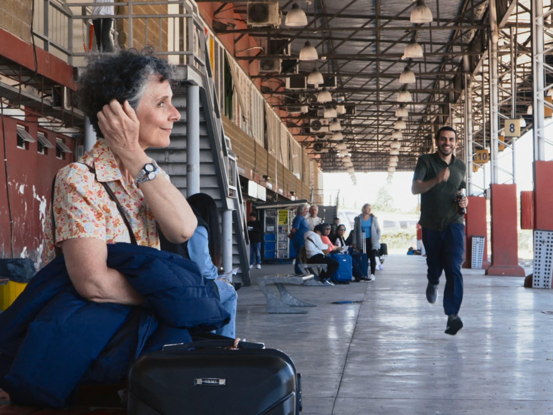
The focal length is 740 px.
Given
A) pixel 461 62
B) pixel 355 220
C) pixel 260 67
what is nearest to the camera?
pixel 355 220

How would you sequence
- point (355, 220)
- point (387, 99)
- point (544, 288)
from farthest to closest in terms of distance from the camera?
point (387, 99), point (355, 220), point (544, 288)

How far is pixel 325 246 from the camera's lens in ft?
46.6

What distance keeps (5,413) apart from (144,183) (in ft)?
2.58

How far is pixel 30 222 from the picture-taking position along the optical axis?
36.1 feet

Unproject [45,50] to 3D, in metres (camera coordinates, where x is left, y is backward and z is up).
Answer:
(3.06, -10.03, 2.08)

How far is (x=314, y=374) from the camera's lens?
472 centimetres

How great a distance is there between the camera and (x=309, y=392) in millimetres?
4156

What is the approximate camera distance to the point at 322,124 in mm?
40057

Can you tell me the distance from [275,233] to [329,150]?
87.0 feet

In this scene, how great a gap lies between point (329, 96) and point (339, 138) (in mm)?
12862

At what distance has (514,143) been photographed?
945 inches

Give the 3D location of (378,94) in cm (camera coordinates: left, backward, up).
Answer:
(-438, -3180, 487)

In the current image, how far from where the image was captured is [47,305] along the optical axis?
225cm

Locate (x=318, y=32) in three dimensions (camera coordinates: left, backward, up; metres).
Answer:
(-1.34, -23.67, 5.58)

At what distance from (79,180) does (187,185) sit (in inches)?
325

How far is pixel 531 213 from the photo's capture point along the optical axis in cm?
1578

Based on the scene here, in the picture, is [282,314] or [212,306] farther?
[282,314]

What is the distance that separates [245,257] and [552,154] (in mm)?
6611

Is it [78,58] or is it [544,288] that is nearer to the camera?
[78,58]

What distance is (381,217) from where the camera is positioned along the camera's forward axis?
68.3m

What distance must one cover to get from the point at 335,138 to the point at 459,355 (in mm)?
33168

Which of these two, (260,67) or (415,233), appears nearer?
(260,67)
